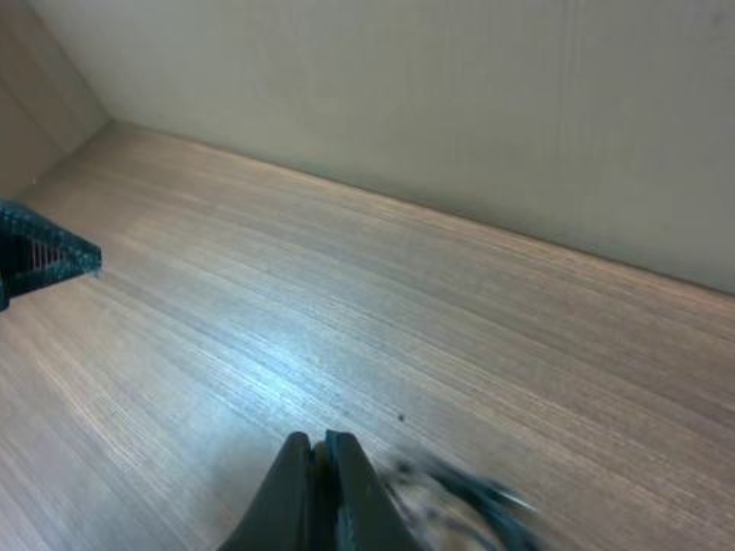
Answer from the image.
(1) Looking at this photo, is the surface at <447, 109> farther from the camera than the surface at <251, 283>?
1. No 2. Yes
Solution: 1. No
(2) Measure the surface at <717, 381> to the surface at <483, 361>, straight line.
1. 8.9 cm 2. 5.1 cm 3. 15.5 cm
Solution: 3. 15.5 cm
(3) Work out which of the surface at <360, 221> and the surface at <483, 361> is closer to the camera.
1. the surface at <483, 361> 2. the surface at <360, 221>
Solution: 1. the surface at <483, 361>
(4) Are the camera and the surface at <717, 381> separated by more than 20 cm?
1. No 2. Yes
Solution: 2. Yes
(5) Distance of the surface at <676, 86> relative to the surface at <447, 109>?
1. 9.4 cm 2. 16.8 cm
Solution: 2. 16.8 cm
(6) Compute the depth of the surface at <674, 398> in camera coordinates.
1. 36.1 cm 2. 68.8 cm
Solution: 1. 36.1 cm
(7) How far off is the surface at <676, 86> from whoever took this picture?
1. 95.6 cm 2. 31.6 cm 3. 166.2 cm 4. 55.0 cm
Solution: 2. 31.6 cm
